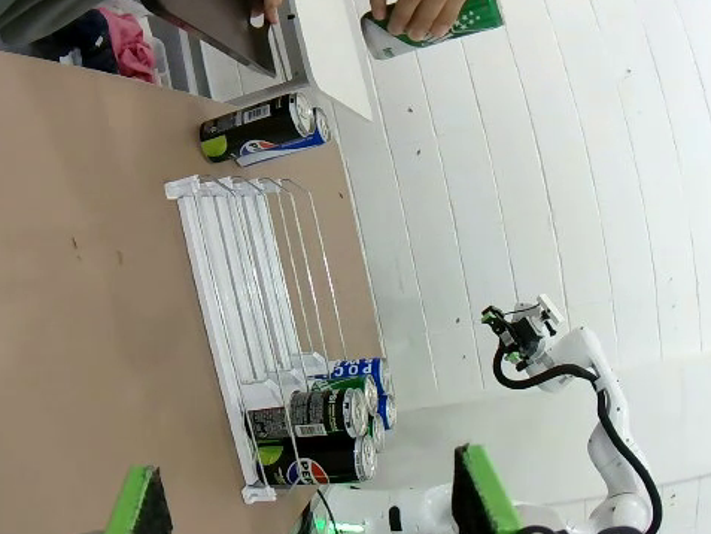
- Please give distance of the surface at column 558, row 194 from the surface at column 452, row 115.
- About 52.5 cm.
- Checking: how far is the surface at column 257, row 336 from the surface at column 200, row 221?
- About 17.1 cm.
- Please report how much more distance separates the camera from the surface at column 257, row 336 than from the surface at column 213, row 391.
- About 10.9 cm.
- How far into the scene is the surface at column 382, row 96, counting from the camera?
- About 213.5 cm.
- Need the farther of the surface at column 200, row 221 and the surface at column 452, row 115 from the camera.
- The surface at column 452, row 115.
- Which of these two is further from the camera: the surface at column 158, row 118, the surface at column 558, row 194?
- The surface at column 558, row 194.
